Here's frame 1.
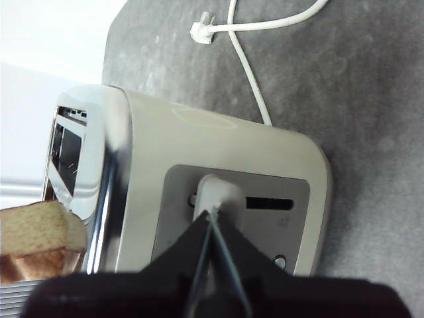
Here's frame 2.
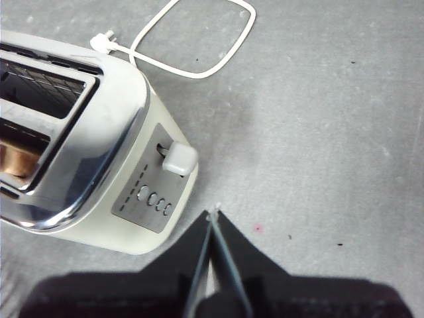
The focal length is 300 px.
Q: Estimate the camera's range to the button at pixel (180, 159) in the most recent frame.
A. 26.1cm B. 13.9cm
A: A. 26.1cm
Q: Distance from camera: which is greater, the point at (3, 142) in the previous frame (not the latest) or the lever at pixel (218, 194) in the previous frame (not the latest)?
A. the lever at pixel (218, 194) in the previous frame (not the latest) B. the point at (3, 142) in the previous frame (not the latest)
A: B. the point at (3, 142) in the previous frame (not the latest)
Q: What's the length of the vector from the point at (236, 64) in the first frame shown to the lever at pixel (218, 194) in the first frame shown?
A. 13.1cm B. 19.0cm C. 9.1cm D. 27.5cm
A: D. 27.5cm
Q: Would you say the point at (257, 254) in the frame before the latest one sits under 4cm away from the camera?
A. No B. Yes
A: A. No
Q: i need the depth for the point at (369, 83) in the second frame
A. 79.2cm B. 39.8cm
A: B. 39.8cm
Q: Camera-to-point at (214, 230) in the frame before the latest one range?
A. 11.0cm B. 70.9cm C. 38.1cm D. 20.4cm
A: A. 11.0cm
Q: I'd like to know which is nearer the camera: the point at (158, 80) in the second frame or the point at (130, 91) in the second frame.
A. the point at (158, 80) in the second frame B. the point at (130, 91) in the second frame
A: B. the point at (130, 91) in the second frame
